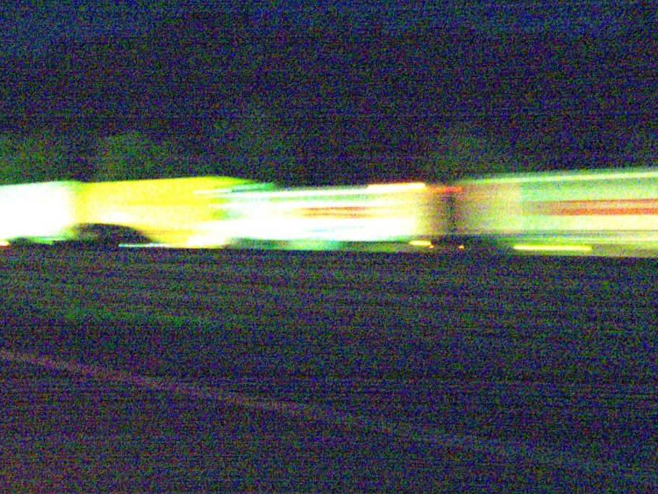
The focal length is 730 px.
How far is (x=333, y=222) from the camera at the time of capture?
20.8 m

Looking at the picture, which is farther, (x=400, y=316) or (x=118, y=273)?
(x=118, y=273)

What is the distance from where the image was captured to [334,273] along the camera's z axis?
726 centimetres

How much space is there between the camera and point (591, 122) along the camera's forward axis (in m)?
63.7

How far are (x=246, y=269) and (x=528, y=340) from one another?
2.93 meters

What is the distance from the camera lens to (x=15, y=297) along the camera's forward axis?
980cm

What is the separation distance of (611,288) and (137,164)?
4119 centimetres

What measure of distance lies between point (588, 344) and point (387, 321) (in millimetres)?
1741

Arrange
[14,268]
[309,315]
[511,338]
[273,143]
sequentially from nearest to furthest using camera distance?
[511,338] < [309,315] < [14,268] < [273,143]

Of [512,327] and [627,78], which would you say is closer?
[512,327]

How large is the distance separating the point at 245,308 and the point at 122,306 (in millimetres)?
2344

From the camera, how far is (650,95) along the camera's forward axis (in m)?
62.1

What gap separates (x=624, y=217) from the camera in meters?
17.1

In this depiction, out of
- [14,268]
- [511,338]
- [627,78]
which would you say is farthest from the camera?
[627,78]

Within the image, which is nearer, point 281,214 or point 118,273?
point 118,273

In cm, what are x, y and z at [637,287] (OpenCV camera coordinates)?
(225, 28, 593)

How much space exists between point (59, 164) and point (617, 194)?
41.0 meters

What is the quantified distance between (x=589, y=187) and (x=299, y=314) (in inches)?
466

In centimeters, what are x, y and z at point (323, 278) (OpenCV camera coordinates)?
(-8, 31, 742)

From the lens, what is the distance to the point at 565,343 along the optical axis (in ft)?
20.1

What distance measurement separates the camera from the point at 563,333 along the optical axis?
20.3 feet

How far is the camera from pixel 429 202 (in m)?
21.0

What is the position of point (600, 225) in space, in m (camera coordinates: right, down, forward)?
(5.89, -0.50, 17.39)
